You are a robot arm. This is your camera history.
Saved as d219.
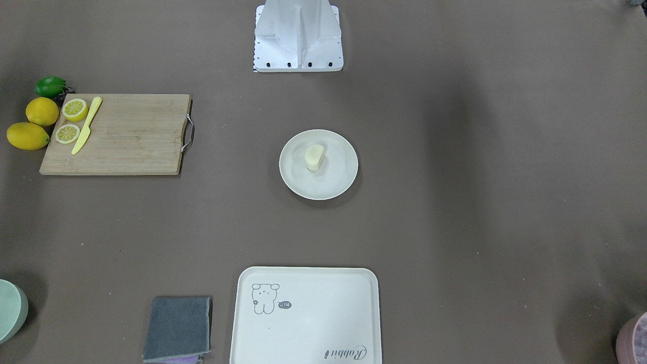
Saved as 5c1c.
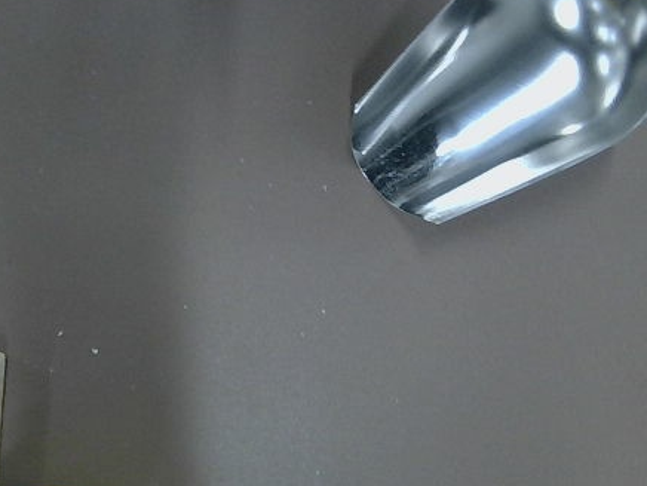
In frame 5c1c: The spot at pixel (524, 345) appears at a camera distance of 0.361 metres.
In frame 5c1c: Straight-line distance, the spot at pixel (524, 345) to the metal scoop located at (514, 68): 0.141 metres.
